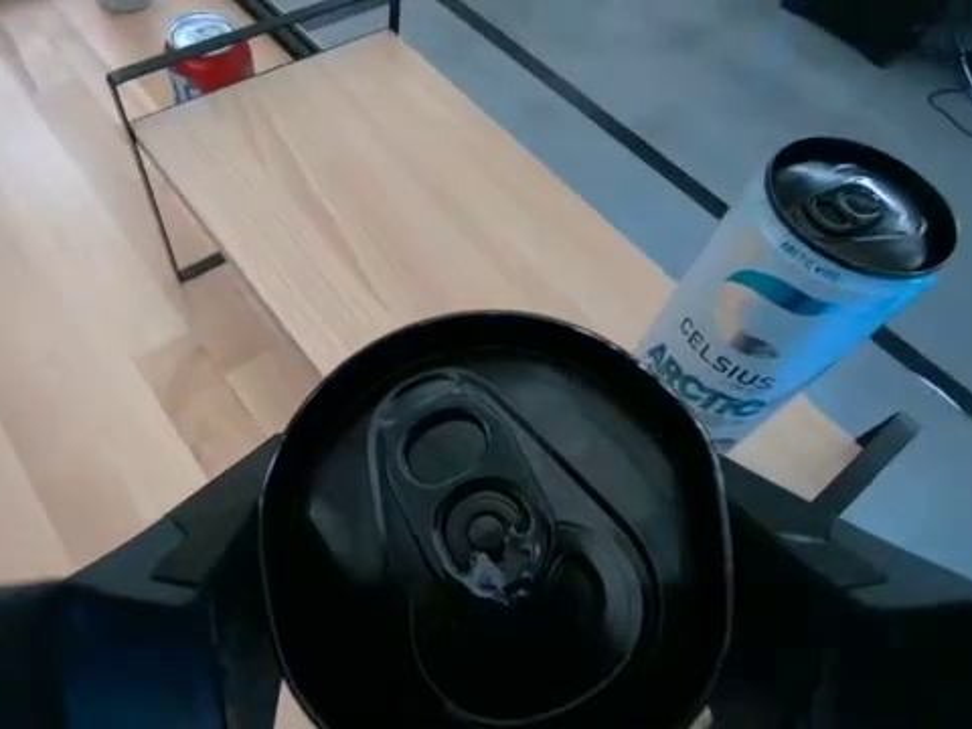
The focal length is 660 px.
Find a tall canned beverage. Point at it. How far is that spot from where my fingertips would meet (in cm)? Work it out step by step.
Where the fingertips would meet: pixel (484, 477), depth ≈ 10.9 cm
Tall canned beverage: pixel (831, 246), depth ≈ 17.6 cm
Ahead = object depth − fingertip depth = 17.6 − 10.9 = 6.7 cm
Right of the fingertips ≈ 10.0 cm
Down from the fingertips ≈ -5.1 cm
Distance = √(ahead² + right² + down²) = √(6.7² + 10.0² + (-5.1)²) = 13.1 cm
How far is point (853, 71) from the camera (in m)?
2.237
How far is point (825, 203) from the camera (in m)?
0.183
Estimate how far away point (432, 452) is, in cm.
7.6
